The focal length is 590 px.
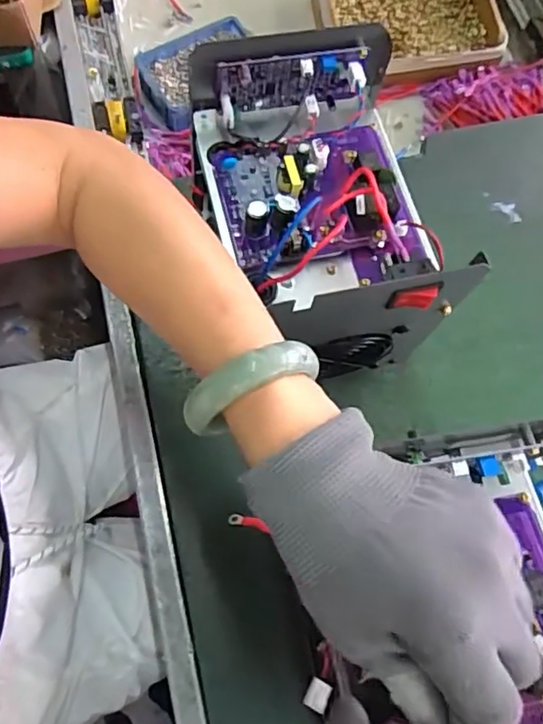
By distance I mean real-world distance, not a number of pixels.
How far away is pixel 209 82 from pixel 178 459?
0.312m

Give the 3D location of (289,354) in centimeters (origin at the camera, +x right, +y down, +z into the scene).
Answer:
(0.8, -0.4, 27.5)

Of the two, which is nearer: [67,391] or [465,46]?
[67,391]

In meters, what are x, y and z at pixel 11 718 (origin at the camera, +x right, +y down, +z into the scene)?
(-0.210, 0.286, 0.464)

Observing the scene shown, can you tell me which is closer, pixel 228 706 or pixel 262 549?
pixel 228 706

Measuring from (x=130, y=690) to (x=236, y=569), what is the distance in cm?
21.5

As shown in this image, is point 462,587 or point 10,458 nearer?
point 462,587

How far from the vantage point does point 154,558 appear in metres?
0.476

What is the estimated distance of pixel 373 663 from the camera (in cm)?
25.0

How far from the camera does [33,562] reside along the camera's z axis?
1.567 feet

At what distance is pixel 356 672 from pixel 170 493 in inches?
8.61

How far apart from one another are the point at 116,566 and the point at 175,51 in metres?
0.619

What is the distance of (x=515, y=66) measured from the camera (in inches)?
30.17

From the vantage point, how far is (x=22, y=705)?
47.1cm

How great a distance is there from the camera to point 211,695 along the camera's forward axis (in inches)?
17.51

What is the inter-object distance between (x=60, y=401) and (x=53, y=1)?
0.482m

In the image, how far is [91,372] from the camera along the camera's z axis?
640 mm

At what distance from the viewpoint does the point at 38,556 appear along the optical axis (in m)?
0.482

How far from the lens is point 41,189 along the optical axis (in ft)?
0.953

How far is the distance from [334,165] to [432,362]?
0.207 meters

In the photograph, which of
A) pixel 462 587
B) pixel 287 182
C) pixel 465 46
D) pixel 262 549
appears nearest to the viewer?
pixel 462 587

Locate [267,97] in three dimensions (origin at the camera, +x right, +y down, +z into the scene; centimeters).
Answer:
(-0.4, -20.7, 45.1)

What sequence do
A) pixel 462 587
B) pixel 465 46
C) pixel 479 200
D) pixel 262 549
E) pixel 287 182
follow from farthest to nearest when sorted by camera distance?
pixel 465 46
pixel 479 200
pixel 262 549
pixel 287 182
pixel 462 587
